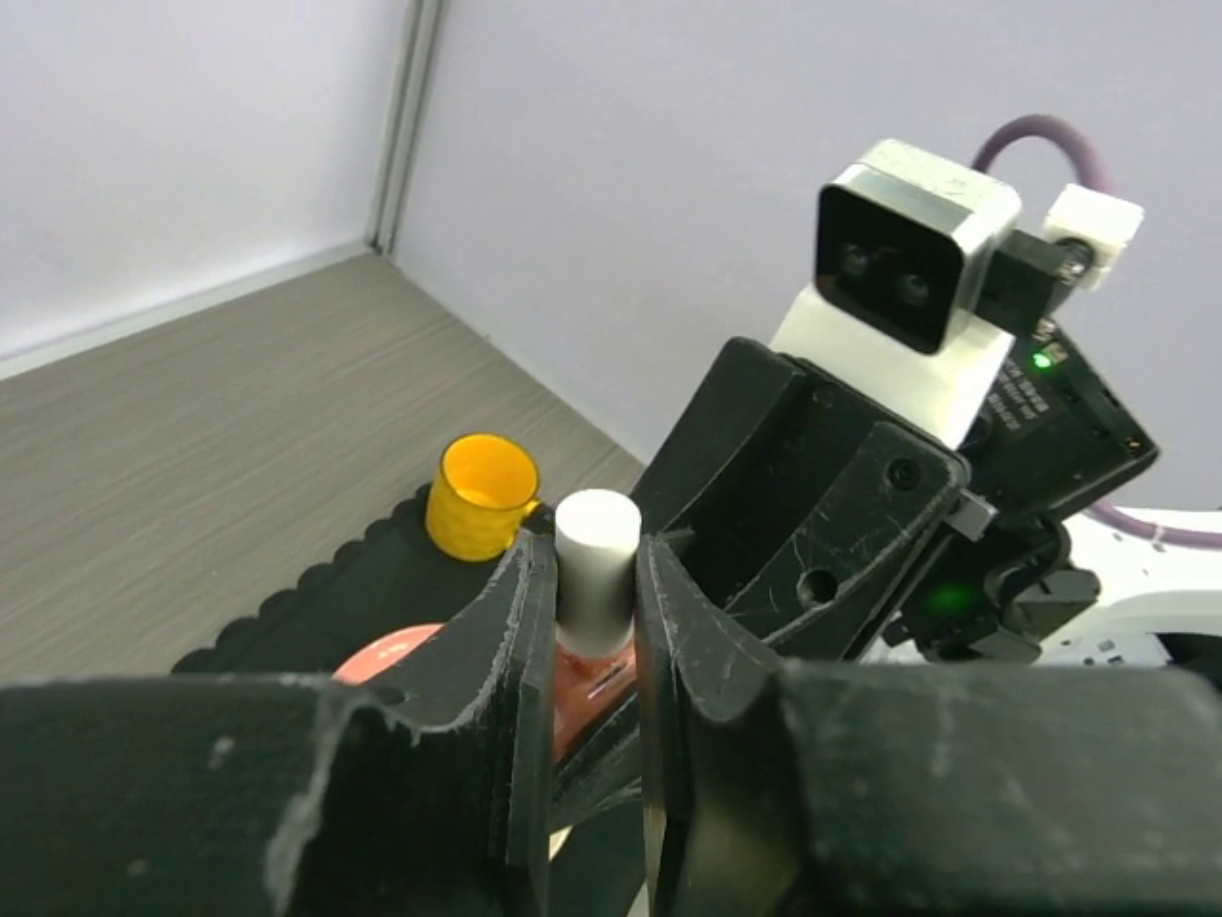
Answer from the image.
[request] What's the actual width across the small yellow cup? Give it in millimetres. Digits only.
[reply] 83
